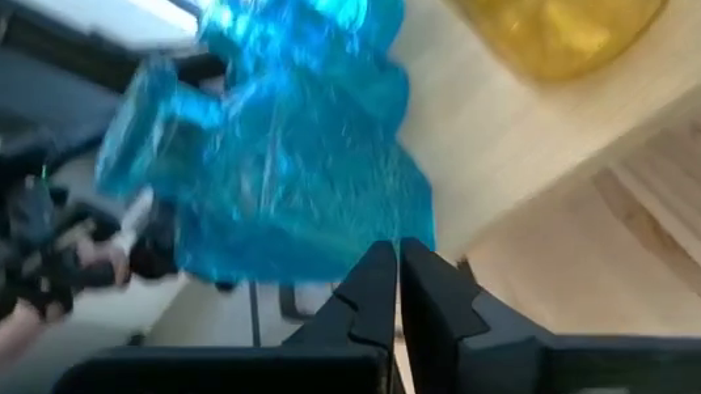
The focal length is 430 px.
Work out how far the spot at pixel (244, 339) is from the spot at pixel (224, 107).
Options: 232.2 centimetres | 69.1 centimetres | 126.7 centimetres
232.2 centimetres

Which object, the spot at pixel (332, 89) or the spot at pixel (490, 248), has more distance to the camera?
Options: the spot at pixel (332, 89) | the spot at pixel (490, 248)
the spot at pixel (490, 248)

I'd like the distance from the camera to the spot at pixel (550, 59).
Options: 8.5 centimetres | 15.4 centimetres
15.4 centimetres

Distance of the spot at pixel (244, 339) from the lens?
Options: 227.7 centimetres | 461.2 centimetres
227.7 centimetres

